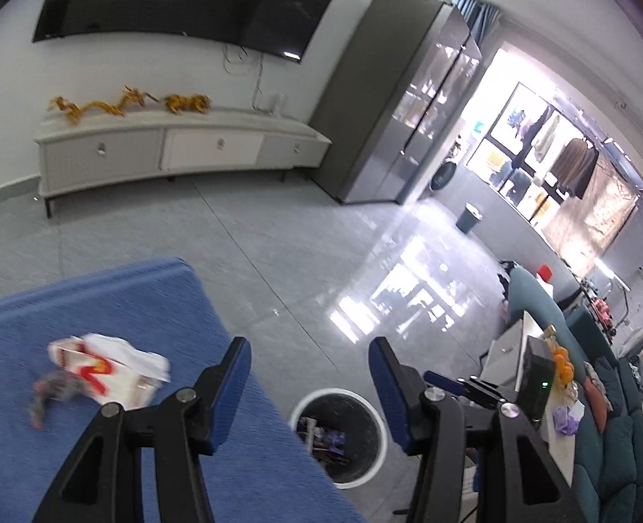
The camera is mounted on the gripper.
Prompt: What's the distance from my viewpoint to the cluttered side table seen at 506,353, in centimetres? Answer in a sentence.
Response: From the viewpoint of this photo, the cluttered side table seen at 506,353 is 97 centimetres away.

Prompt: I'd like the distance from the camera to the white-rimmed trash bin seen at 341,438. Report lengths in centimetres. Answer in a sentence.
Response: Looking through the camera, the white-rimmed trash bin seen at 341,438 is about 63 centimetres away.

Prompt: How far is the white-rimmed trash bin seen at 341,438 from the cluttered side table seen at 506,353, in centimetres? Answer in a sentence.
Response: The cluttered side table seen at 506,353 lies at a distance from the white-rimmed trash bin seen at 341,438 of about 87 centimetres.

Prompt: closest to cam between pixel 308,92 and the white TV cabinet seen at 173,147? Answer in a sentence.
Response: Of the white TV cabinet seen at 173,147 and pixel 308,92, the one nearer the lens is the white TV cabinet seen at 173,147.

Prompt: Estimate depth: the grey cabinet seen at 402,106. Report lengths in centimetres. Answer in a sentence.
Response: The estimated depth of the grey cabinet seen at 402,106 from the camera is 148 centimetres.

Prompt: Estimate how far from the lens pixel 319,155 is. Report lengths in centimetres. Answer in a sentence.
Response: Relative to the camera, pixel 319,155 sits at a depth of 185 centimetres.

